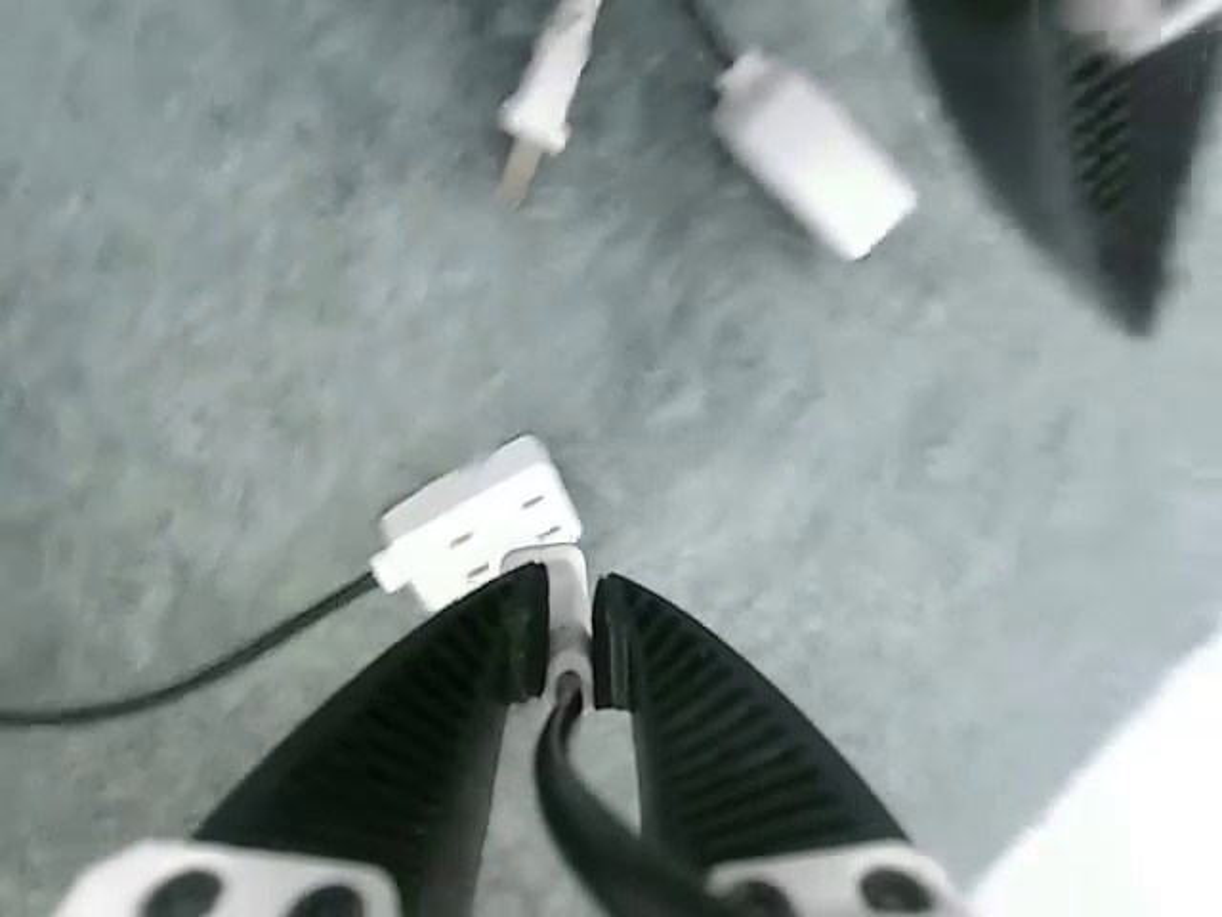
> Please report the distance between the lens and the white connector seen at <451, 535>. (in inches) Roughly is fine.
approximately 9 in
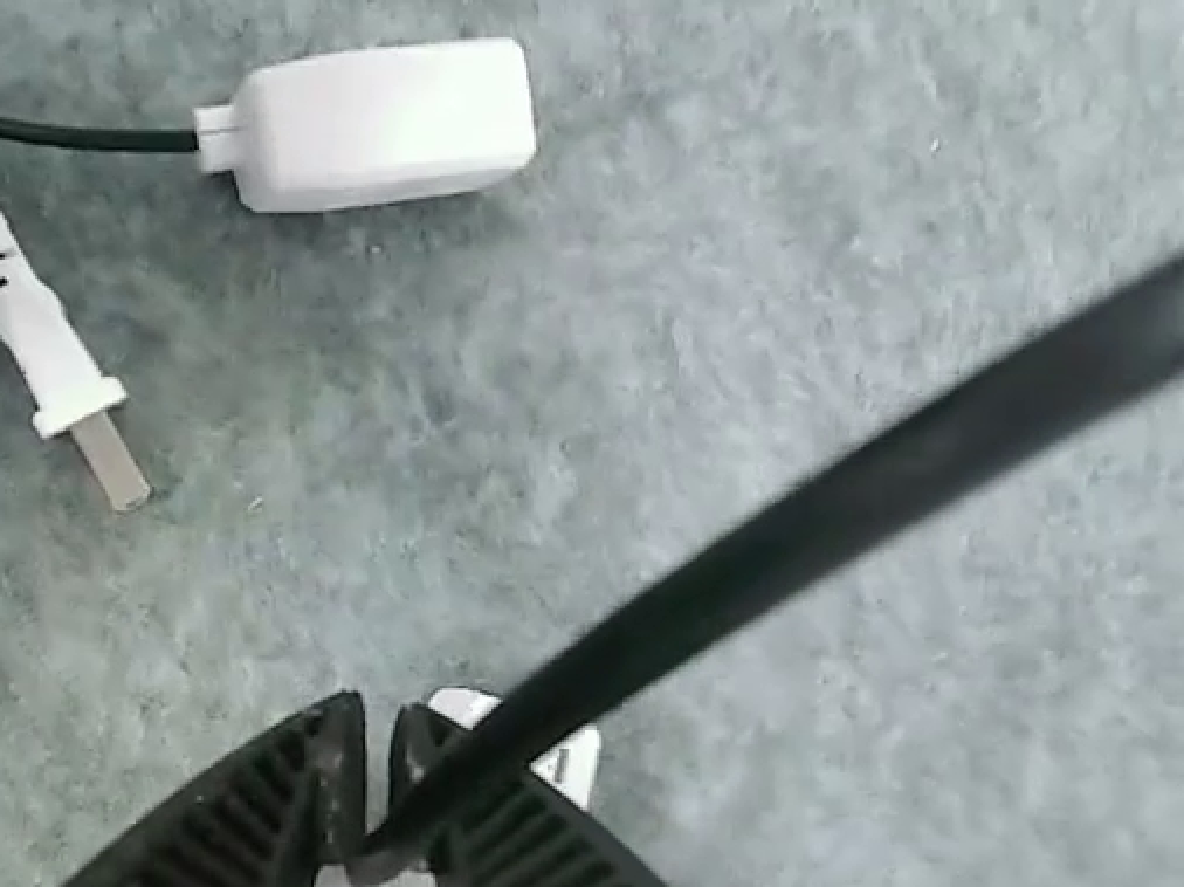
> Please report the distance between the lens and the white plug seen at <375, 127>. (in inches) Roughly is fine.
approximately 7 in
